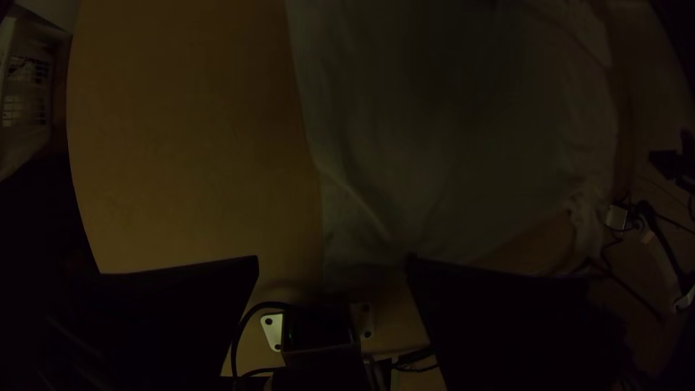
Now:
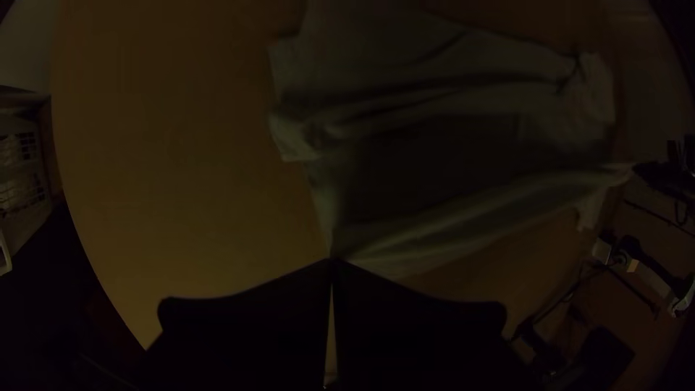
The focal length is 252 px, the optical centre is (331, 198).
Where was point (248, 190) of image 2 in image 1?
[233, 15]
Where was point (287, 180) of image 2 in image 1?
[270, 8]
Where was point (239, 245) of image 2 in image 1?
[209, 63]
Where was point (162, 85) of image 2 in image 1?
out of view
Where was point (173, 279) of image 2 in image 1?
[134, 112]
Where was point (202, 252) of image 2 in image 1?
[172, 75]
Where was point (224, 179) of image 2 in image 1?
[214, 9]
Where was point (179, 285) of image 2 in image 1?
[137, 119]
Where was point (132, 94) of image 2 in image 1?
out of view
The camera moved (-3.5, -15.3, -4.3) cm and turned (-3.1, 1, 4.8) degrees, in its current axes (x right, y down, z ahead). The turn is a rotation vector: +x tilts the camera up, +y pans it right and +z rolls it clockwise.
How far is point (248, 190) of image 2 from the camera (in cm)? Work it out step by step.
Same point in image 1: (233, 15)
Lens distortion: too large to triangulate
Depth ≈ 19.4 cm
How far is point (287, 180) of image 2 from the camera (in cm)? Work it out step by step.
Same point in image 1: (270, 8)
Lens distortion: too large to triangulate
Depth ≈ 19.6 cm
